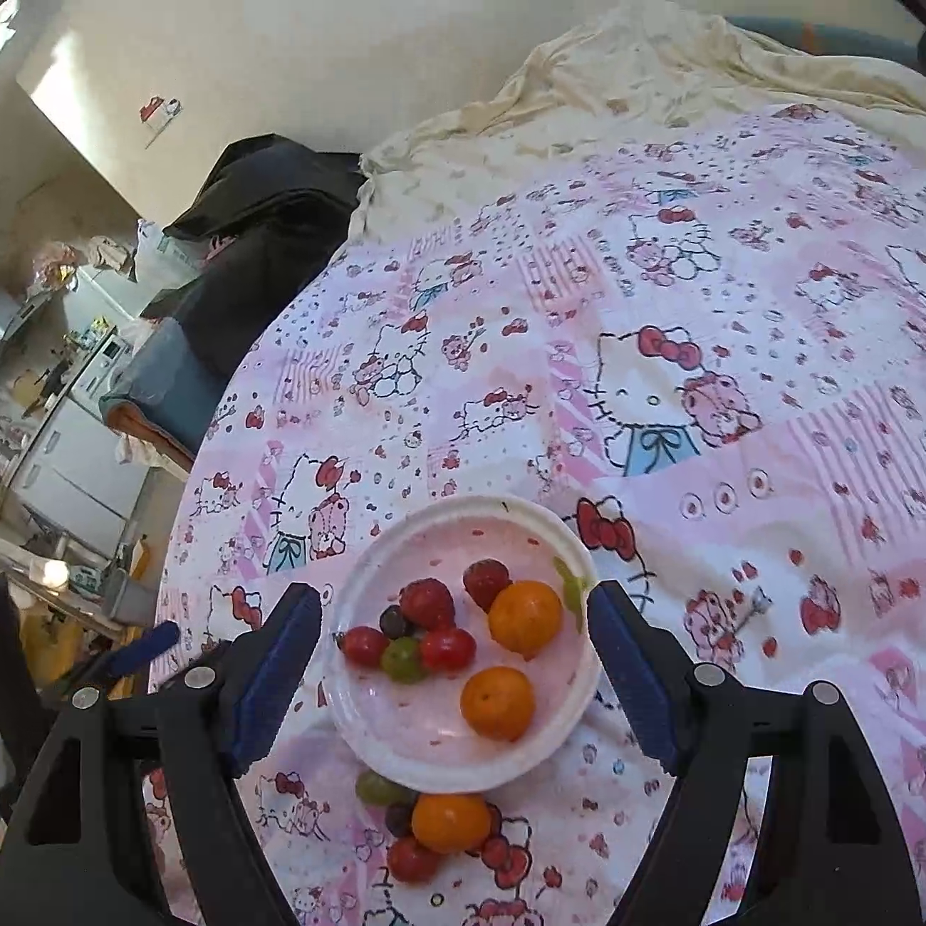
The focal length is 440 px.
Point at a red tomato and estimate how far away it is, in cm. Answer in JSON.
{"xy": [445, 651], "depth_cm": 25.3}
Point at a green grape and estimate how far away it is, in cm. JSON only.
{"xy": [402, 664], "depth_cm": 26.2}
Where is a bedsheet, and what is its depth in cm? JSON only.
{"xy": [754, 348], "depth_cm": 25.2}
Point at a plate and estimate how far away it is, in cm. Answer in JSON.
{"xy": [409, 734], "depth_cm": 24.9}
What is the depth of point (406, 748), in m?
0.239
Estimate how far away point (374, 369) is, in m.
0.488
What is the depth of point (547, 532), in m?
0.270
